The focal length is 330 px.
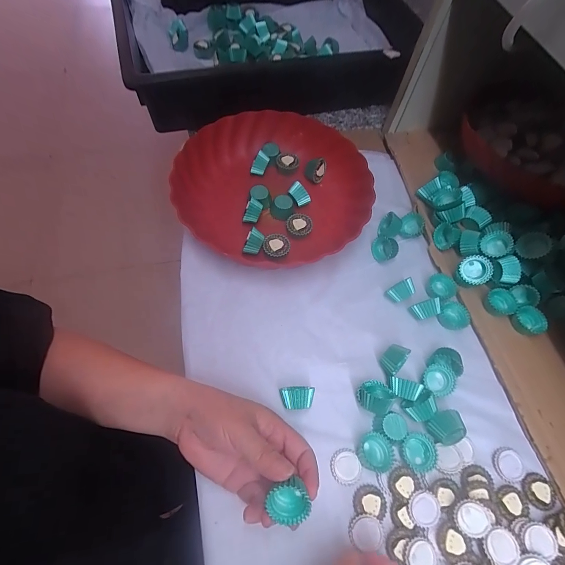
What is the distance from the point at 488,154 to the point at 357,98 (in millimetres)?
223

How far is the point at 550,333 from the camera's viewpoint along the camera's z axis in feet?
1.22

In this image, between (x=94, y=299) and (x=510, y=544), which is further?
(x=94, y=299)

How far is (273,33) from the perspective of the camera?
1.954ft

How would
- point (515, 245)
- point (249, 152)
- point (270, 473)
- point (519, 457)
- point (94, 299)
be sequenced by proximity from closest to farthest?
point (270, 473) → point (519, 457) → point (515, 245) → point (249, 152) → point (94, 299)

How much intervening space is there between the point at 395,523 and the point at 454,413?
108 mm

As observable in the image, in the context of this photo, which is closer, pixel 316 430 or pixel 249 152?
pixel 316 430

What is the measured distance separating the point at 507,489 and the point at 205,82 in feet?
1.84

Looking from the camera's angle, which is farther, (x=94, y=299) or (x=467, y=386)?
(x=94, y=299)

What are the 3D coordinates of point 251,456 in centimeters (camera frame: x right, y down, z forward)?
(-2.4, 13.4, 25.5)

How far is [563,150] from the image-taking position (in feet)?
1.33

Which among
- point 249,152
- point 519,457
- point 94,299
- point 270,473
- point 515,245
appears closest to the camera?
point 270,473

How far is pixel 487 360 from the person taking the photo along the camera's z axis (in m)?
0.36

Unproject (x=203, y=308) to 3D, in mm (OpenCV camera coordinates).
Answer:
(-90, 30, 376)

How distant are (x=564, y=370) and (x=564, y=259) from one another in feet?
0.41

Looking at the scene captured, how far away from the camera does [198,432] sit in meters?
0.28

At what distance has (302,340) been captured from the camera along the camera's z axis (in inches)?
14.05

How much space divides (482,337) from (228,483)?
0.995 feet

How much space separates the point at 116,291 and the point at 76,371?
104.6 centimetres

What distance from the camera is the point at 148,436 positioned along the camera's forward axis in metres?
0.32

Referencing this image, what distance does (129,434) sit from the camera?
31.0cm

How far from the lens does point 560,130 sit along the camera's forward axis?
0.42 metres

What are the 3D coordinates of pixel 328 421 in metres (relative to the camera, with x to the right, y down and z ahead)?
(0.045, 0.136, 0.324)
